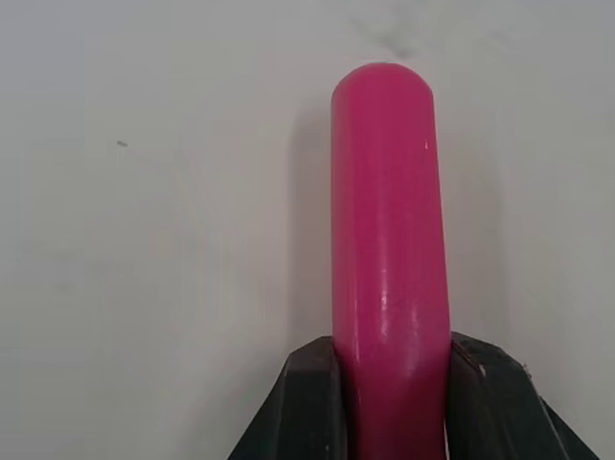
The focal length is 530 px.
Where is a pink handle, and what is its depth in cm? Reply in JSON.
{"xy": [392, 326], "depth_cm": 8.7}
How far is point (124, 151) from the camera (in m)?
0.114
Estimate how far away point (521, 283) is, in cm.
11.5
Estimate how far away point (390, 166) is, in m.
0.098
